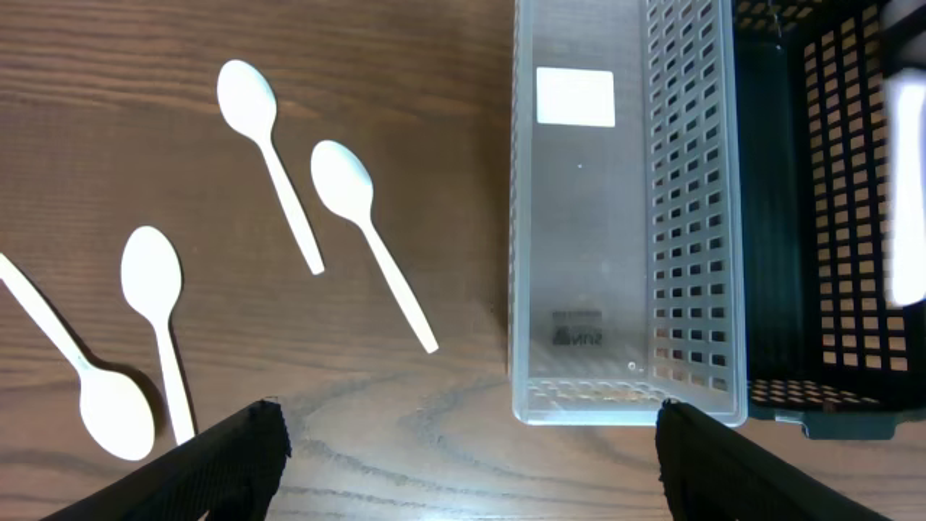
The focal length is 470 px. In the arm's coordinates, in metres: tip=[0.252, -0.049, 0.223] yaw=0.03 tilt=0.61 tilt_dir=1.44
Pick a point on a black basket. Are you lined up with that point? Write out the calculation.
Black basket: pixel (837, 345)
Going straight down, the gripper lands at: (428, 357)
Offset right in the image ~ 0.283 m
Offset up in the image ~ 0.011 m
Image right, in the arm's axes = (cos(yaw), sin(yaw)) = (cos(0.03), sin(0.03)) = (1.000, 0.030)
Image up, in the arm's axes = (-sin(yaw), cos(yaw)) = (-0.030, 1.000)
Move = offset right * image right + offset up * image up = 0.283 * (1.000, 0.030) + 0.011 * (-0.030, 1.000) = (0.283, 0.019) m
Target = tip + move = (0.252, -0.049) + (0.283, 0.019) = (0.535, -0.030) m
Distance to move = sqrt(0.283**2 + 0.019**2) = 0.284 m
Lined up (within 0.02 m)? 0.284 >= 0.02, so no
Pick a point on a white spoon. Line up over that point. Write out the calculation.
White spoon: pixel (339, 172)
Going straight down, the gripper lands at: (428, 357)
Offset right in the image ~ -0.065 m
Offset up in the image ~ 0.129 m
Image right, in the arm's axes = (cos(yaw), sin(yaw)) = (cos(0.03), sin(0.03)) = (1.000, 0.030)
Image up, in the arm's axes = (-sin(yaw), cos(yaw)) = (-0.030, 1.000)
Move = offset right * image right + offset up * image up = -0.065 * (1.000, 0.030) + 0.129 * (-0.030, 1.000) = (-0.069, 0.127) m
Target = tip + move = (0.252, -0.049) + (-0.069, 0.127) = (0.183, 0.078) m
Distance to move = sqrt((-0.069)**2 + 0.127**2) = 0.145 m
Lined up already (within 0.02 m)? 0.145 >= 0.02, so no
